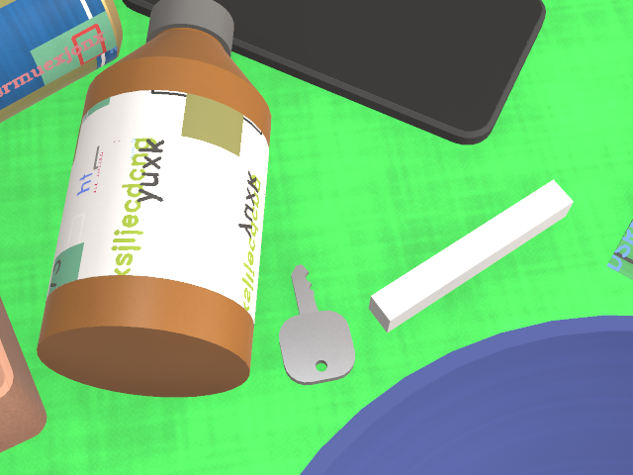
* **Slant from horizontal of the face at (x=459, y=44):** 0 deg
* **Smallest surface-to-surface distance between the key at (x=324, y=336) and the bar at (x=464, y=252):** 10 mm
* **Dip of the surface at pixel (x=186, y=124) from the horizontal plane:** 14 deg
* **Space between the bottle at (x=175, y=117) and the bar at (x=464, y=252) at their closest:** 39 mm
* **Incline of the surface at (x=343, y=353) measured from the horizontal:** 0 deg
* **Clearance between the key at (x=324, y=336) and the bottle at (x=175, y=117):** 16 mm
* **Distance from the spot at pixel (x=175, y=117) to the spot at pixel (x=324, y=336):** 89 mm
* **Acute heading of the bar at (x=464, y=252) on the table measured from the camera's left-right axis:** 35 deg
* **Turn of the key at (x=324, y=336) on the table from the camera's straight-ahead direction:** 14 deg
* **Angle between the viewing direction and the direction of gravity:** 27 deg
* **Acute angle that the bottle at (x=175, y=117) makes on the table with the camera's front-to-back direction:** 1 deg
